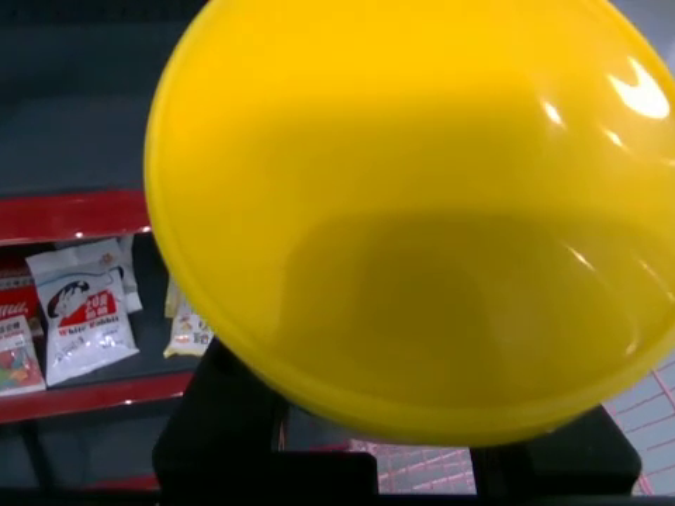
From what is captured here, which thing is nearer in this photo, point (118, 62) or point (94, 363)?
point (118, 62)

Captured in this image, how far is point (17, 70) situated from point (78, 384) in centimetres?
45.1

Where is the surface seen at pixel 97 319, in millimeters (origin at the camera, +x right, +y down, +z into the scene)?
(-376, 105, 715)

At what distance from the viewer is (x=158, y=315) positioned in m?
0.756

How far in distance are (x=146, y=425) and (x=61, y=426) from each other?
0.608ft

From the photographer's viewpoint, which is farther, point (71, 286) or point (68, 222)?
point (71, 286)

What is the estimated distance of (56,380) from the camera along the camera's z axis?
0.689m

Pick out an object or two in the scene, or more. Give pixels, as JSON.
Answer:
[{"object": "yellow plastic lid", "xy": [429, 211]}]

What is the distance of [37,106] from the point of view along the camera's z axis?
1.469 ft

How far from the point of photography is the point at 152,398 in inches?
28.11

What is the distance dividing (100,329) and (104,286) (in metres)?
0.071

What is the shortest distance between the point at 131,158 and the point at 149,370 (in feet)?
1.366

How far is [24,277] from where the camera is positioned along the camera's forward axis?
0.747m

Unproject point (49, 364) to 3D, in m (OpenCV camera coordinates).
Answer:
(-0.437, 0.170, 0.692)

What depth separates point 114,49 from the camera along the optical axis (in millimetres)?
516

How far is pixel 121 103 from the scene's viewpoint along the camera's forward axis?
45.7 cm

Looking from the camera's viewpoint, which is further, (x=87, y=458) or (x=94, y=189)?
(x=87, y=458)

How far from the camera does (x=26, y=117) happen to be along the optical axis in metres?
0.438
